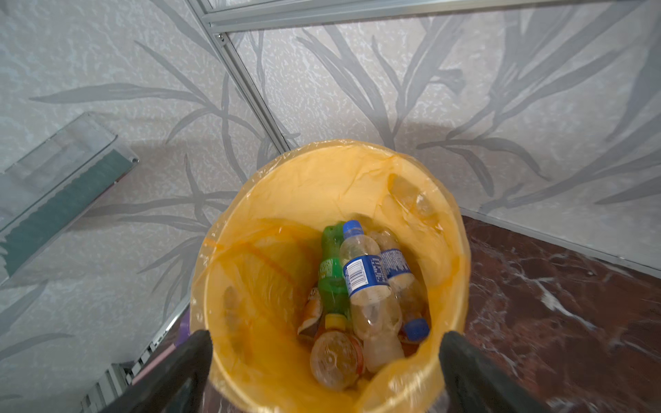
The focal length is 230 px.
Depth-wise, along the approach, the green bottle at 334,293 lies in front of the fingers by 8 in.
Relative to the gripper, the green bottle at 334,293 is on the right.
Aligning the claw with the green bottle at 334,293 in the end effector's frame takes 1 in right and 7 in down.
